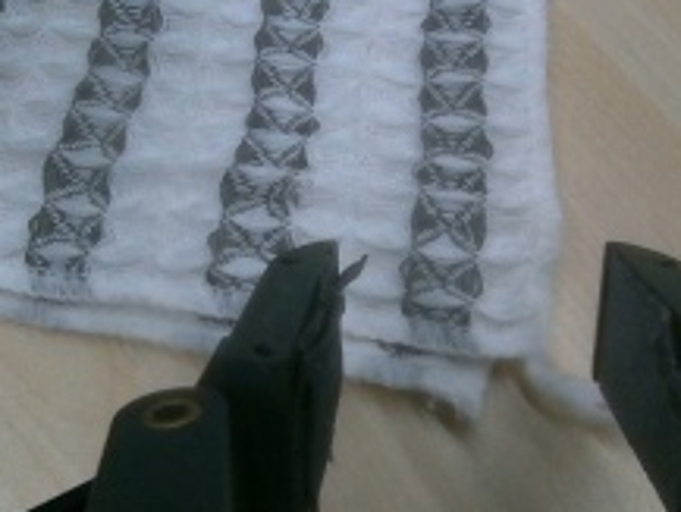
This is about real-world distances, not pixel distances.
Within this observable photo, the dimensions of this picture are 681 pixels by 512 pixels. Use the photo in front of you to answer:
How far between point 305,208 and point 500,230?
1.45 inches

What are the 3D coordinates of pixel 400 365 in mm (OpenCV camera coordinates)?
(11, 19, 119)

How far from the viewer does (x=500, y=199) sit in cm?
12.9

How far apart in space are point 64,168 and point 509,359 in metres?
0.091

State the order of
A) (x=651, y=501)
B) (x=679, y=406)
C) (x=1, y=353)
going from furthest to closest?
1. (x=1, y=353)
2. (x=651, y=501)
3. (x=679, y=406)

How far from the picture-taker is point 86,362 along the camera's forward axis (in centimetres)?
12.7

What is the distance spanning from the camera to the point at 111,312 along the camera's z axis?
12.7 centimetres

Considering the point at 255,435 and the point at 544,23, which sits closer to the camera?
the point at 255,435

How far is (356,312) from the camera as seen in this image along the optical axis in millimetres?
123

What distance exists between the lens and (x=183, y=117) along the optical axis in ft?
0.452

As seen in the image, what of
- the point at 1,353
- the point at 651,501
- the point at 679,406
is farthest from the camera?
the point at 1,353

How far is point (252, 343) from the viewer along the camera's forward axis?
0.075 metres

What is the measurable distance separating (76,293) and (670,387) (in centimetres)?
9.9

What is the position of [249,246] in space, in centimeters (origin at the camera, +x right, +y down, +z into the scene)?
(-1.6, -0.2, 12.6)

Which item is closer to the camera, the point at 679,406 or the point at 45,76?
the point at 679,406

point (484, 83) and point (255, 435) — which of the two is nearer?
point (255, 435)

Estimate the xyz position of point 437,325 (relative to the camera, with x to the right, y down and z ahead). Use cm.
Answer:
(1.8, 1.2, 12.1)

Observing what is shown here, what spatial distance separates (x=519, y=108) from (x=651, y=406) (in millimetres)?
76

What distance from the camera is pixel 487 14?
0.145m

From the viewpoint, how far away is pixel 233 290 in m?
0.123

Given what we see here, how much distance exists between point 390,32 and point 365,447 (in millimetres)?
85

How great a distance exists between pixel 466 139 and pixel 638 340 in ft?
0.208

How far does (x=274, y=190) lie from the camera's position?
0.131m
